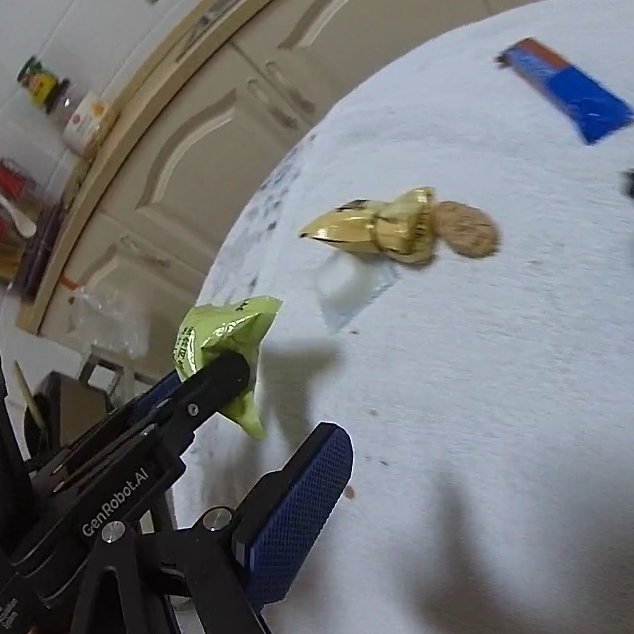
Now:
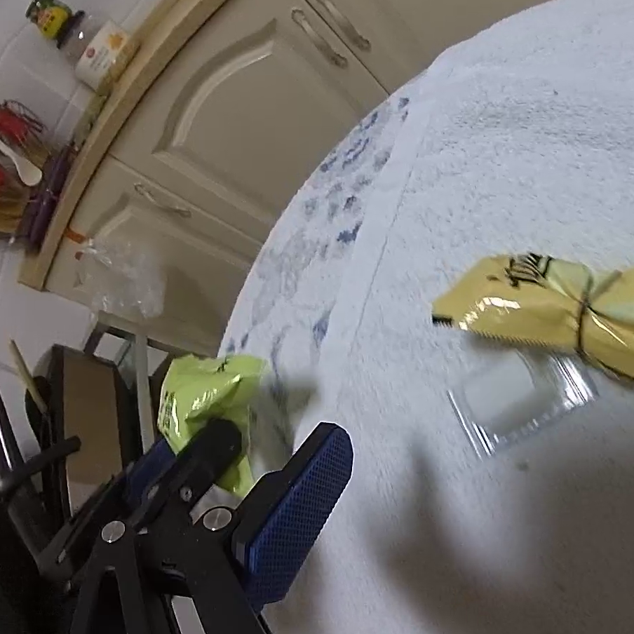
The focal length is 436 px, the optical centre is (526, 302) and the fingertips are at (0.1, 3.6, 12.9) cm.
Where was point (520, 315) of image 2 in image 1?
[340, 226]
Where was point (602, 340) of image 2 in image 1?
[385, 233]
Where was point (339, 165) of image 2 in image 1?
[272, 184]
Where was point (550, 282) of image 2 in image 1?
[359, 208]
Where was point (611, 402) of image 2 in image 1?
[404, 279]
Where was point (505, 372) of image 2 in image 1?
[339, 266]
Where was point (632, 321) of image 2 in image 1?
[399, 218]
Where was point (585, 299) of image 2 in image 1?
[377, 212]
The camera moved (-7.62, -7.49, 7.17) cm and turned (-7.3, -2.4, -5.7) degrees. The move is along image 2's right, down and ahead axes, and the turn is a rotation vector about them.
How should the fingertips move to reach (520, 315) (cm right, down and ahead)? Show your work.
Same point in image 1: (340, 226)
Lens distortion: significant, but it mostly cancels in the depth
Corrected for the turn = (340, 226) rotated by (7.3, 2.4, 5.7) degrees = (367, 151)
Parallax in y = 151 - 315 = -164 px
Pixels from centre = 151 - 302 = -151 px
Depth = (focal length * move down - pixels from centre * move ahead) / parallax = (436 * (-7.49) - (-151) * 7.17) / (-164) = (-3265.64 - (-1082.67)) / (-164) = -2182.97 / (-164) = 13.3 cm
Right of the camera = (x - centre x) * depth / focal length = (520 - 526) * 13.3 / 436 = -0.2 cm
Down from the camera = (y - centre y) * depth / focal length = (315 - 302) * 13.3 / 436 = 0.4 cm
Offset = (right, down, depth) - fingertips = (-0.2, 0.4, 13.3) - (0.1, 3.6, 12.9) = (-0.3, -3.2, 0.4) cm
Would the fingertips close on that exact spot? no
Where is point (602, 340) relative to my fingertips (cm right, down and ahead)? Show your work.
Same point in image 1: (385, 233)
Lens distortion: small
Corrected for the turn = (385, 233) rotated by (7.3, 2.4, 5.7) degrees = (411, 163)
Parallax in x = 411 - 602 = -191 px
Pixels from centre = 411 - 526 = -115 px
Depth = (focal length * move right - pixels from centre * move ahead) / parallax = (436 * (-7.62) - (-115) * 7.17) / (-191) = (-3322.32 - (-824.55)) / (-191) = -2497.77 / (-191) = 13.1 cm
Right of the camera = (x - centre x) * depth / focal length = (602 - 526) * 13.1 / 436 = 2.3 cm
Down from the camera = (y - centre y) * depth / focal length = (340 - 302) * 13.1 / 436 = 1.1 cm
Offset = (right, down, depth) - fingertips = (2.3, 1.1, 13.1) - (0.1, 3.6, 12.9) = (2.2, -2.5, 0.2) cm
Would the fingertips close on that exact spot? no
